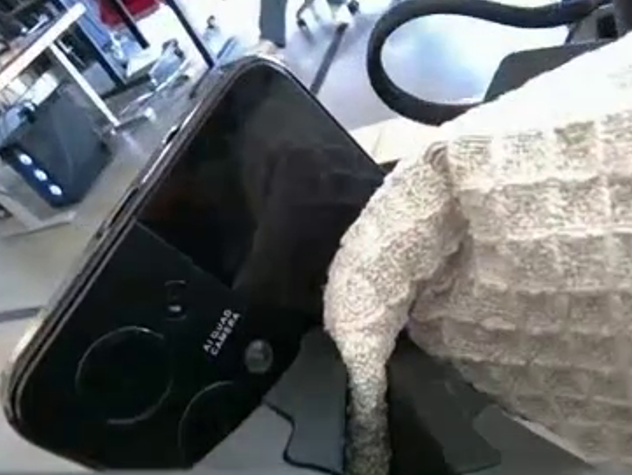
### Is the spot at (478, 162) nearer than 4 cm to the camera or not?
No.

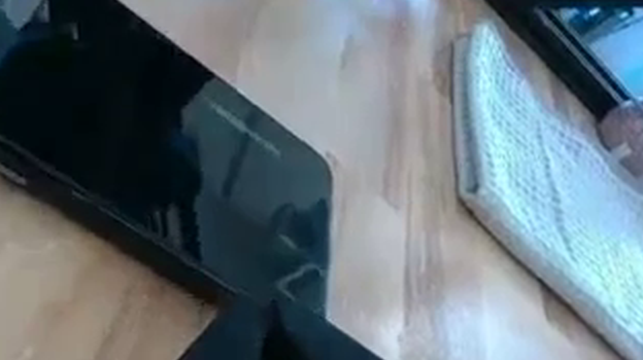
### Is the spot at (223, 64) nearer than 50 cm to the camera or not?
Yes.

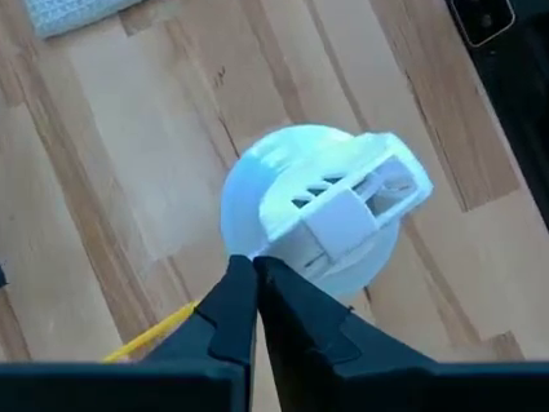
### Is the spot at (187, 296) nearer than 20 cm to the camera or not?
No.

